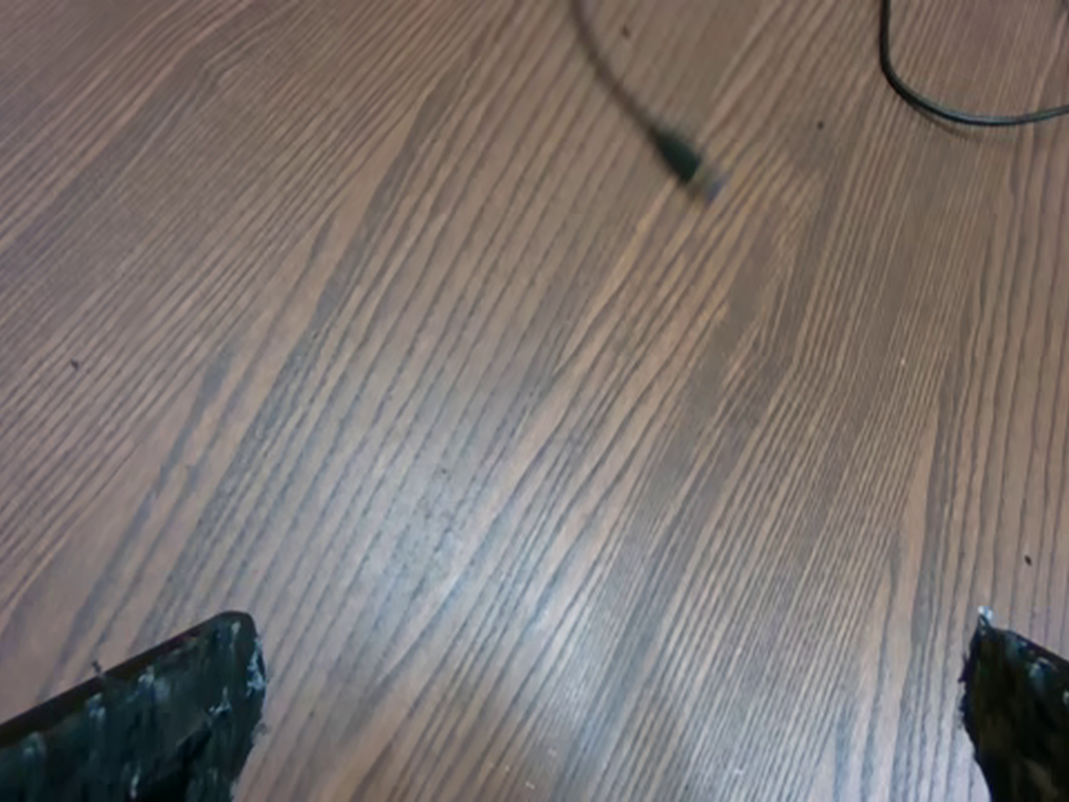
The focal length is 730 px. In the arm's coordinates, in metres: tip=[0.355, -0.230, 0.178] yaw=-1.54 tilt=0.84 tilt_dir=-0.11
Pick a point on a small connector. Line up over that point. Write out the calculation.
Small connector: pixel (684, 163)
Where the gripper would land: (539, 676)
Error right in the picture: about 0.059 m
Error up in the picture: about 0.241 m
Picture right, in the arm's axes = (cos(yaw), sin(yaw)) = (cos(-1.54), sin(-1.54)) = (0.031, -1.000)
Picture up, in the arm's axes = (-sin(yaw), cos(yaw)) = (1.000, 0.031)
Move = error right * picture right + error up * picture up = 0.059 * (0.031, -1.000) + 0.241 * (1.000, 0.031) = (0.243, -0.052) m
New position = tip + move = (0.355, -0.230) + (0.243, -0.052) = (0.598, -0.282) m
Distance to move = sqrt(0.243^2 + (-0.052)^2) = 0.249 m
Already lined up (within 0.02 m)? 0.249 >= 0.02, so no
